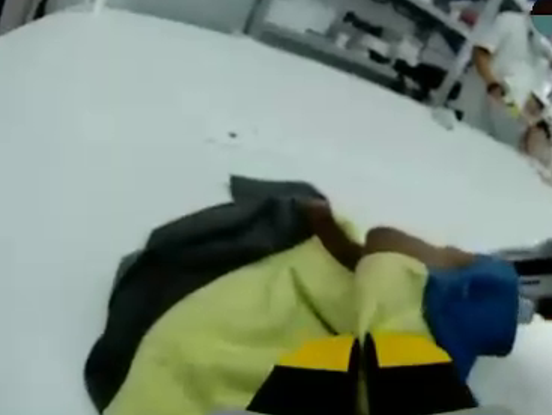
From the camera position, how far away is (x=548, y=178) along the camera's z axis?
0.999 meters

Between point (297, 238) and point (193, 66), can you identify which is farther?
point (193, 66)

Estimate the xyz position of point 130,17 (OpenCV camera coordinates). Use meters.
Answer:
(-0.409, -0.460, 0.651)

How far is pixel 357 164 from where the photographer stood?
1.297 feet

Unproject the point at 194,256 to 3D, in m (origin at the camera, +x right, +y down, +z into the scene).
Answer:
(-0.049, 0.029, 0.186)

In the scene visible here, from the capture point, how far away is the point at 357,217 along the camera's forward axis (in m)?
0.302

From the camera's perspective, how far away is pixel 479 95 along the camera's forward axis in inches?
44.04

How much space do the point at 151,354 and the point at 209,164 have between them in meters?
0.190

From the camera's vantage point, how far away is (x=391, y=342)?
94 millimetres

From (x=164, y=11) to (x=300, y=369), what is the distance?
138.4 centimetres

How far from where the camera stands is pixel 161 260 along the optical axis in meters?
0.176

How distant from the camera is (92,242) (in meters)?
0.182

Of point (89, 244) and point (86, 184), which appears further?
point (86, 184)

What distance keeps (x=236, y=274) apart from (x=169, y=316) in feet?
0.170

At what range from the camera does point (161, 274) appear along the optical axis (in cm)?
17.0

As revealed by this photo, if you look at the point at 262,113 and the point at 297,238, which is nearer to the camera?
the point at 297,238

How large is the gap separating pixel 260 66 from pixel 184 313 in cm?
58.0
